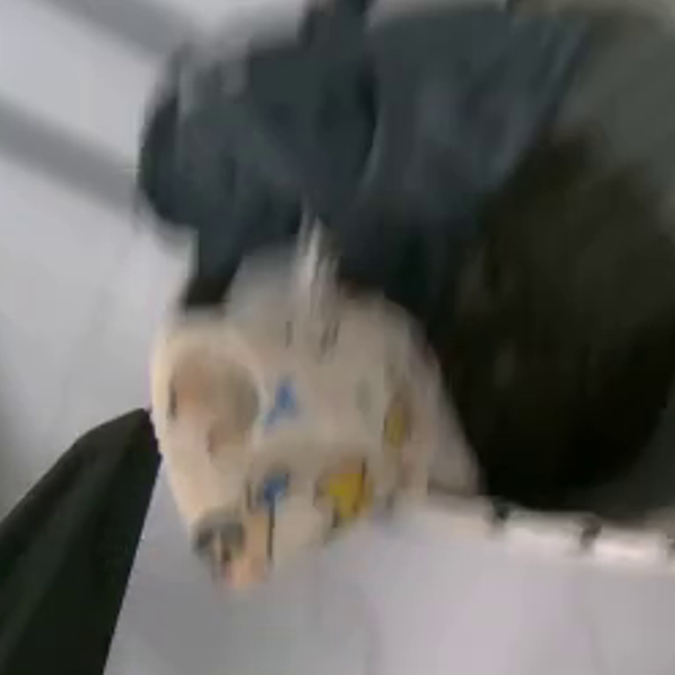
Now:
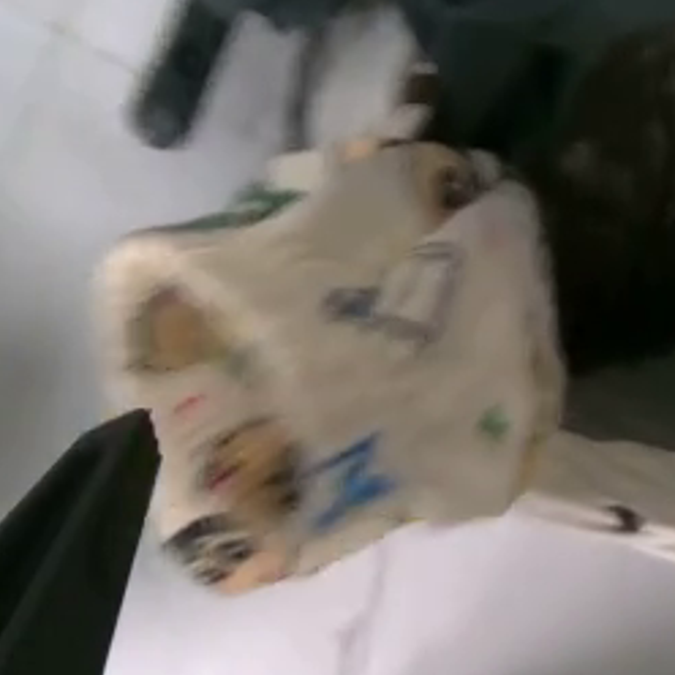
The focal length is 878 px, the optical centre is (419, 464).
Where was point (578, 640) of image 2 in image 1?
out of view
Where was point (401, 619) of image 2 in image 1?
out of view
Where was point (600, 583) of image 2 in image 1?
out of view
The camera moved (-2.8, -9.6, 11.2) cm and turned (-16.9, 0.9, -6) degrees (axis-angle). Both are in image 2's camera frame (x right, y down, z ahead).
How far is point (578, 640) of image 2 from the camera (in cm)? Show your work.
Match in image 1: out of view, so can't triangulate
Depth by eye ≈ 80.6 cm
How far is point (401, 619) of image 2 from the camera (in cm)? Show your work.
Match in image 1: out of view, so can't triangulate
Depth by eye ≈ 72.9 cm
